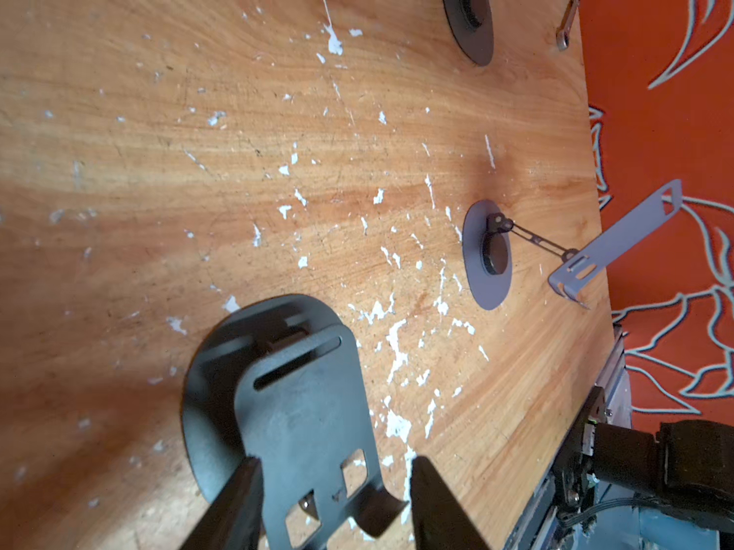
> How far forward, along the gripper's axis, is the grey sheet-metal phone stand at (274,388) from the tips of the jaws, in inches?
approximately 1.0 in
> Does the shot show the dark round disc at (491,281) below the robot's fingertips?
no
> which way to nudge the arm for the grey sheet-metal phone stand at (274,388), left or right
left
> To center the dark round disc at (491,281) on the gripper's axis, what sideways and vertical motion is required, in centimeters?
right: 12.9 cm, down: 3.2 cm
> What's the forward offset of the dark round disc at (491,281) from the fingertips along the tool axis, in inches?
approximately 7.1 in
